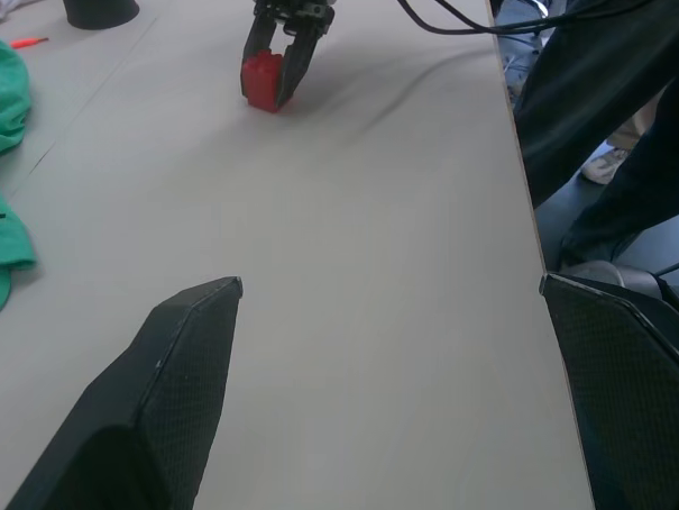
Taking depth into account, the spot at pixel <155, 330> and the spot at pixel <163, 408> are 0.014m apart.
From the camera, the spot at pixel <537, 251> is more distant than the spot at pixel <163, 408> by 0.220m.
The straight-line distance between the spot at pixel <170, 400> and the spot at pixel <373, 128> is 0.318m.
Measured from the camera, the spot at pixel <373, 128> is 0.352m away.
